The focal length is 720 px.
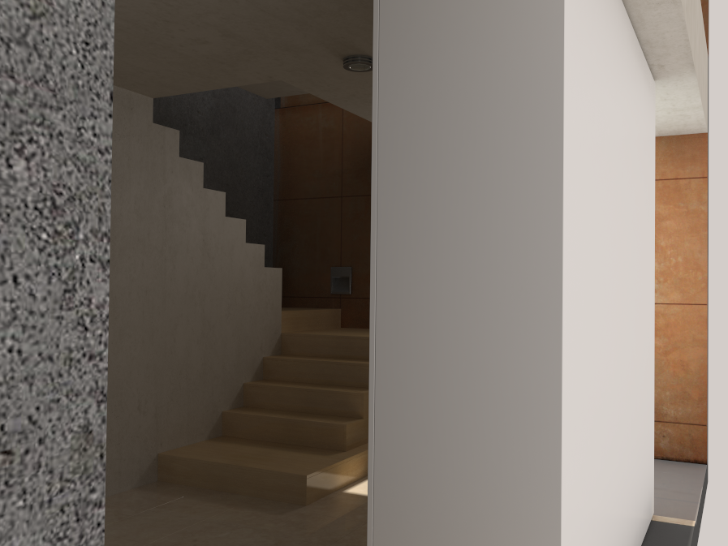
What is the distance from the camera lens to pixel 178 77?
13.9 ft

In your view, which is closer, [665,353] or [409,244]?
[409,244]

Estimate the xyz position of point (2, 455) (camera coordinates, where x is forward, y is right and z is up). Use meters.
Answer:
(0.24, -0.12, -0.06)

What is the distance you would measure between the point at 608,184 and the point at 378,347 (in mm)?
1108

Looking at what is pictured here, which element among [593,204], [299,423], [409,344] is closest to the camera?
[409,344]

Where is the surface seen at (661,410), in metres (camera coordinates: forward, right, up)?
(5.54, 2.32, -1.07)

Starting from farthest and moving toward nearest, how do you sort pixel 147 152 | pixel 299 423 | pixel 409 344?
pixel 299 423
pixel 147 152
pixel 409 344

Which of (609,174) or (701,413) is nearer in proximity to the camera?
(609,174)

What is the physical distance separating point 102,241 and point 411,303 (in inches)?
75.8

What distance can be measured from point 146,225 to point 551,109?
3.29 metres

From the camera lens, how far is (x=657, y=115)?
494 cm

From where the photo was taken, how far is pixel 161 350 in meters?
4.79

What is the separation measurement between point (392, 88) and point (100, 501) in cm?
208

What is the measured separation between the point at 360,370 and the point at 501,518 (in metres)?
3.36

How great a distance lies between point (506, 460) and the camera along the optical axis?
2.04 metres

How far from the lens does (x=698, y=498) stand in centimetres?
450

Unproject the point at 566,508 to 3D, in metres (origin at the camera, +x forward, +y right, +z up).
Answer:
(2.02, 0.57, -0.67)

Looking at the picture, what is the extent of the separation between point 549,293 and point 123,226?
323cm

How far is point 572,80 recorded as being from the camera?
2.09m

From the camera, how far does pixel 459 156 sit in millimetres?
2128

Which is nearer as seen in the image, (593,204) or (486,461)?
(486,461)

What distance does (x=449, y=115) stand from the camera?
215 centimetres

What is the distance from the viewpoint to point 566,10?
2.01 meters
